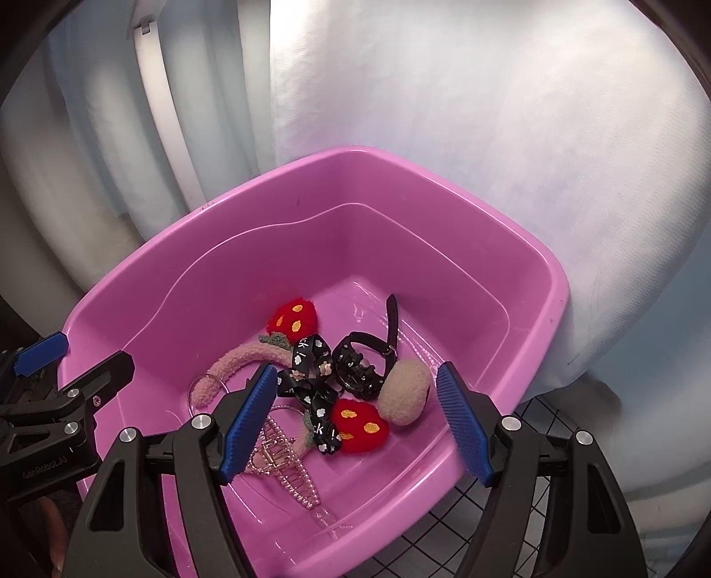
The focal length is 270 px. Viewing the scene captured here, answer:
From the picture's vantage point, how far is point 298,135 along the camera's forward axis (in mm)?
211

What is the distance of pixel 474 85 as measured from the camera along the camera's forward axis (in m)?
0.151

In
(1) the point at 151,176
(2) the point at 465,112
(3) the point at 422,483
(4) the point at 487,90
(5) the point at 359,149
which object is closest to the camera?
(3) the point at 422,483

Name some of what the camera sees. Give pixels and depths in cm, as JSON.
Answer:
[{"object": "black watch", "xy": [360, 365], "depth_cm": 25.5}, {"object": "black ribbon", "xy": [311, 383], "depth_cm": 24.6}]

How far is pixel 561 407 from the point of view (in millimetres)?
266

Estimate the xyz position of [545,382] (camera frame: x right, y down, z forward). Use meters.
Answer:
(0.159, 0.067, 0.183)

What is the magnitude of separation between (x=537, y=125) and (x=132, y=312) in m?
0.355

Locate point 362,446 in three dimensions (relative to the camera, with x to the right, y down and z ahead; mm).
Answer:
(5, 136, 235)

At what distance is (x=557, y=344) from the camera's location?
163 millimetres

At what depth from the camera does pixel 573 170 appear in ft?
0.374

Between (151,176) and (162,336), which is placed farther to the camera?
(151,176)

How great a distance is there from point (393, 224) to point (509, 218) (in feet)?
0.399

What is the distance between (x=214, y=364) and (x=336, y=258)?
19.7 cm

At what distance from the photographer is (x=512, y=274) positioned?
188 mm

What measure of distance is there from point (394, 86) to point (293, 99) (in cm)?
9.0

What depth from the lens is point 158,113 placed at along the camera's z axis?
0.612ft

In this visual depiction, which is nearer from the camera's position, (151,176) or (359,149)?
(359,149)

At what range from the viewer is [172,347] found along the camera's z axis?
0.236 m
